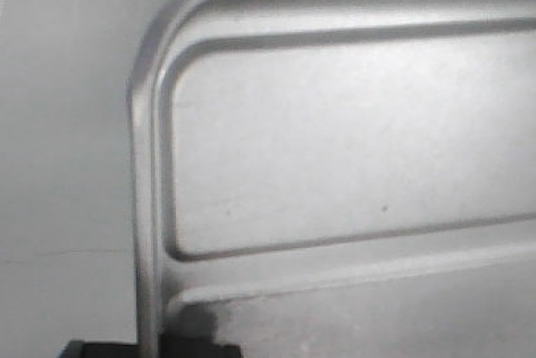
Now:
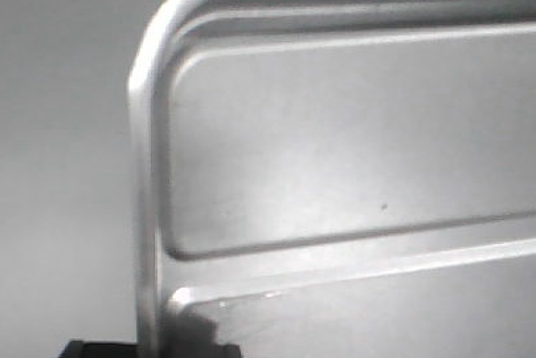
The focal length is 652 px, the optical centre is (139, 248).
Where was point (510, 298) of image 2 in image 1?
[501, 296]
